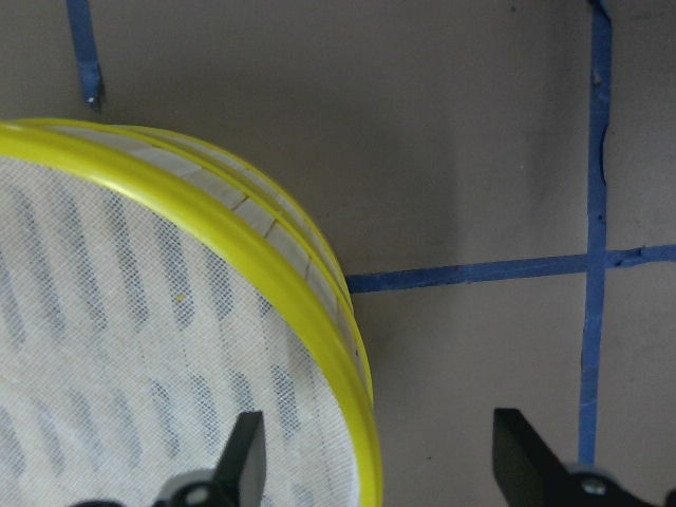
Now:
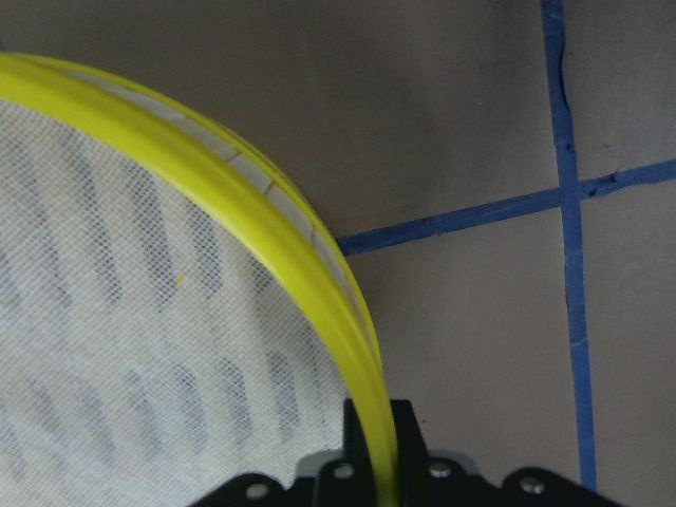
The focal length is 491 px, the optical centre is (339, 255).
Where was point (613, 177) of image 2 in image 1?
[639, 251]
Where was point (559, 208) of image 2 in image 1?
[584, 273]
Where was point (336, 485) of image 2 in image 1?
on the gripper
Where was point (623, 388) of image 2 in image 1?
[626, 454]
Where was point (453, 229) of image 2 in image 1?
[482, 280]
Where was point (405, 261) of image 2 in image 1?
[432, 303]
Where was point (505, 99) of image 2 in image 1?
[546, 167]
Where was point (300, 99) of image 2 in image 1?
[357, 143]
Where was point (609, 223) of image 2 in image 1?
[631, 294]
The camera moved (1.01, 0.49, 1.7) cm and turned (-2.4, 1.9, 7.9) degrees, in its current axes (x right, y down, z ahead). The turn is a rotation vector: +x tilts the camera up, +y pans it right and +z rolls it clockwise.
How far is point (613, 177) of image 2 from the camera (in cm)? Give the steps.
Same point in image 1: (639, 251)
Lens distortion: small
Corrected for the turn = (639, 251) rotated by (2.4, -1.9, -7.9) degrees = (613, 191)
Disparity in y = 191 − 177 = 14 px
Pixels from centre = 191 − 255 = -64 px
Depth = (focal length × move down − pixels from centre × move ahead) / disparity = (491 × 0.49 − (-64) × 1.7) / 14 = (240.59 − (-108.8)) / 14 = 349.39 / 14 = 25.0 cm
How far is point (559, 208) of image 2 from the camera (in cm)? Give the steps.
Same point in image 1: (584, 273)
Lens distortion: small
Corrected for the turn = (584, 273) rotated by (2.4, -1.9, -7.9) degrees = (563, 220)
Disparity in y = 220 − 208 = 12 px
Pixels from centre = 220 − 255 = -35 px
Depth = (focal length × move down − pixels from centre × move ahead) / disparity = (491 × 0.49 − (-35) × 1.7) / 12 = (240.59 − (-59.5)) / 12 = 300.09 / 12 = 25.0 cm
